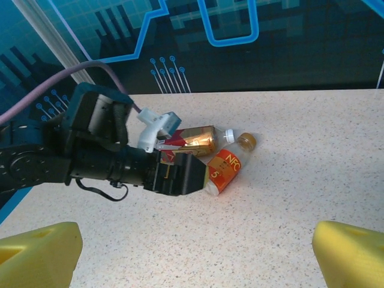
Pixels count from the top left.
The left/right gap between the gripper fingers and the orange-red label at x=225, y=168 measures 2.4 inches to the right.
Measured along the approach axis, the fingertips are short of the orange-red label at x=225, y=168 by 12.8 inches.
